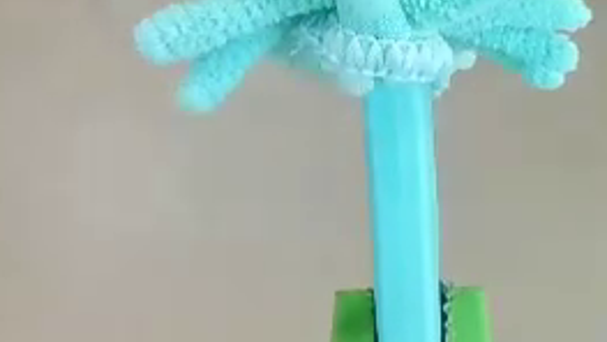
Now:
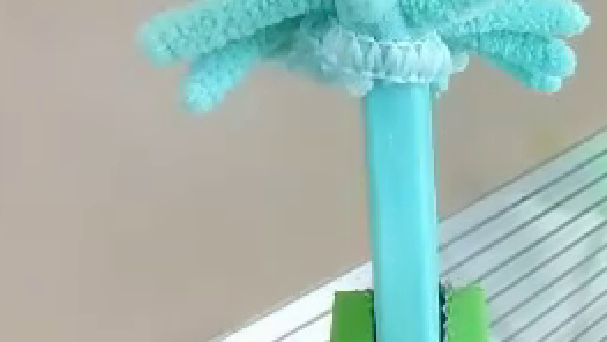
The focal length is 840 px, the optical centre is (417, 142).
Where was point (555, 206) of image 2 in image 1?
out of view
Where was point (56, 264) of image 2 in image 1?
out of view
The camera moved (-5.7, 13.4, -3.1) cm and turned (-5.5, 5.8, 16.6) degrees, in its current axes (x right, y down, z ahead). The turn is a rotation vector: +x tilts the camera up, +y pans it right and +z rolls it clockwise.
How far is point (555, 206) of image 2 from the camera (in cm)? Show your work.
Same point in image 1: out of view, so can't triangulate
Depth by eye: about 107.6 cm
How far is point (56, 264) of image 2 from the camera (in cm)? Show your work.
Same point in image 1: out of view, so can't triangulate
Depth by eye: about 57.2 cm
